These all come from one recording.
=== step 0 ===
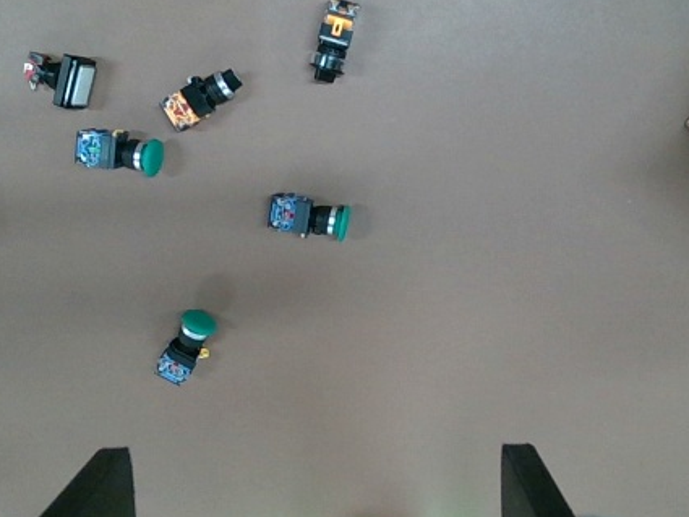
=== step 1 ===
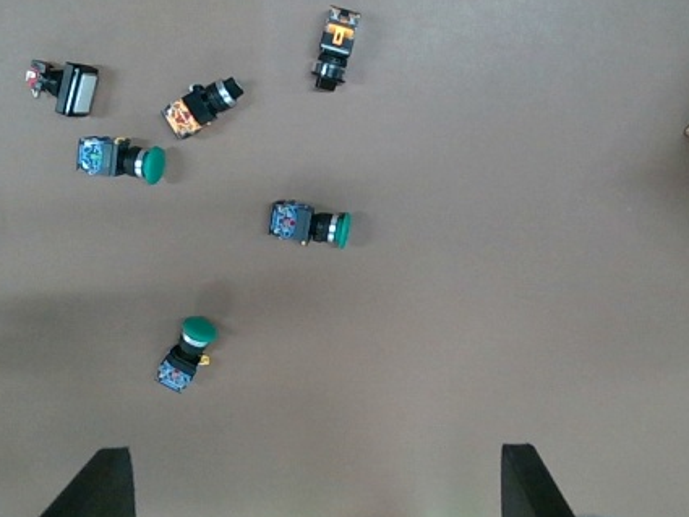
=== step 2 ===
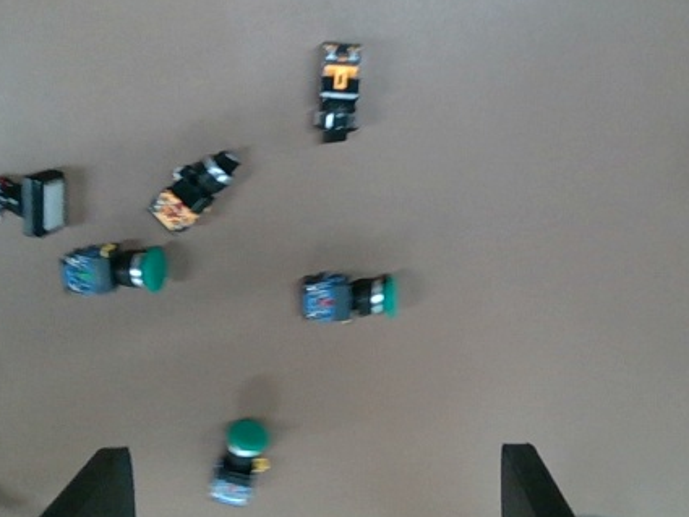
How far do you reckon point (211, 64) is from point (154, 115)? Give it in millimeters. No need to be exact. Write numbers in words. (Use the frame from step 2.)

Sixty-three millimetres

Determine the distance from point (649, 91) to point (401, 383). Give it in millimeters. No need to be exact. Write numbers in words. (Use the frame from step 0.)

Three hundred ninety-nine millimetres

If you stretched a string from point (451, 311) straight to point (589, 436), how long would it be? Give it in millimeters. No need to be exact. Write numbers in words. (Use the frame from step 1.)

Two hundred twenty millimetres

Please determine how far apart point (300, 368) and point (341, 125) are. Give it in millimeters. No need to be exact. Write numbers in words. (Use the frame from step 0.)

Two hundred seventy millimetres

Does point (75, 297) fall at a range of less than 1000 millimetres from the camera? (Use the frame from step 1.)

Yes

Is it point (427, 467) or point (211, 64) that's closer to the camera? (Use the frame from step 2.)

Point (211, 64)

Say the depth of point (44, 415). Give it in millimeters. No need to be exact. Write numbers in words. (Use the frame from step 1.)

Seven hundred twenty-seven millimetres

